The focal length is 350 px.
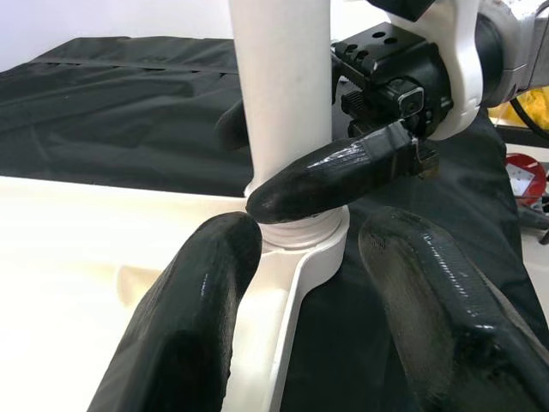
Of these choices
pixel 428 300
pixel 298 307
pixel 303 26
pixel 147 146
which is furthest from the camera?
pixel 147 146

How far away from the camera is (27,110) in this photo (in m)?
0.403

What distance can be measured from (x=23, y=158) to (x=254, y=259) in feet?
1.131

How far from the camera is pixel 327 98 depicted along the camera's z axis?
153 mm

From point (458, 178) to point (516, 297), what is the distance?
0.105 m

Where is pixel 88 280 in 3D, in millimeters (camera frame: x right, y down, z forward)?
(-114, 45, 210)

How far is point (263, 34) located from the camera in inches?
5.40

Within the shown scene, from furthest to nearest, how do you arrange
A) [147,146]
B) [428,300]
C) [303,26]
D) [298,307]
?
[147,146], [298,307], [303,26], [428,300]

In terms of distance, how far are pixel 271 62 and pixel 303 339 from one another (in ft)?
0.465

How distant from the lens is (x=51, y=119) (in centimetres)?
39.6

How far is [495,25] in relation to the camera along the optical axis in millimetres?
165

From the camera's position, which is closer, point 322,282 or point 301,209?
point 301,209

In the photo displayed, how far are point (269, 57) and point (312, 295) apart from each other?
13.6 cm

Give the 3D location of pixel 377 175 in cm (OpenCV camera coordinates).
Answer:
(4.4, -1.3, 14.9)

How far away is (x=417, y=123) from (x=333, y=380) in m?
0.132

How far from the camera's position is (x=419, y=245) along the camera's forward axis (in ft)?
0.228

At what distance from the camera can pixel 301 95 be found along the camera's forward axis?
0.481 feet

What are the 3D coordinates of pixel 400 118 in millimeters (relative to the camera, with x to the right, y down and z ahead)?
(54, -39, 152)

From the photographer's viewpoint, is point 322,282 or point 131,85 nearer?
point 322,282

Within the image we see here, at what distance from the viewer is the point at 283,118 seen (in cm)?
15.1

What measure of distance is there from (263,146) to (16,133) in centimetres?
35.8

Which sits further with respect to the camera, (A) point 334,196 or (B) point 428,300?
(A) point 334,196

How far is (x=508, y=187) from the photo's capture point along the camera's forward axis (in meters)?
0.272
